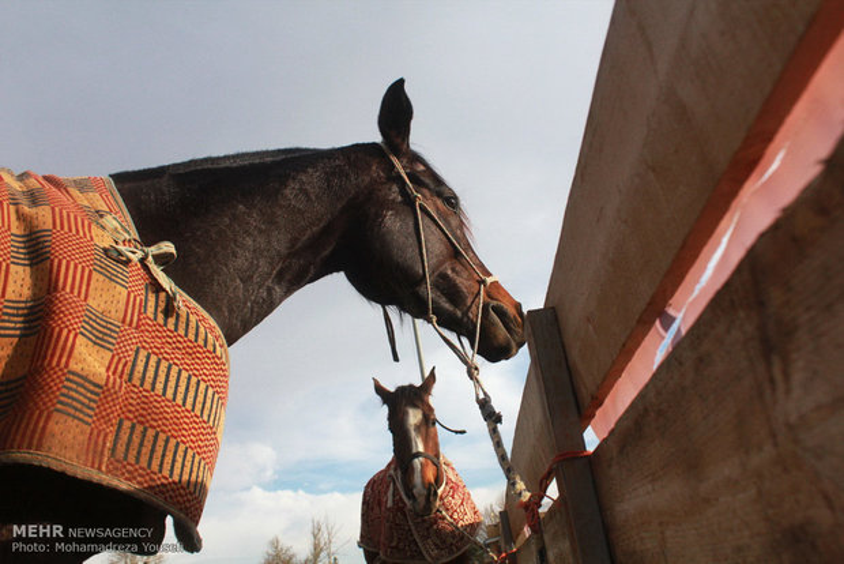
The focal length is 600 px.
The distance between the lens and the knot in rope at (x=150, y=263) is 143.8 cm.
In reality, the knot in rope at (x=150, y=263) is 8.5 cm wide.
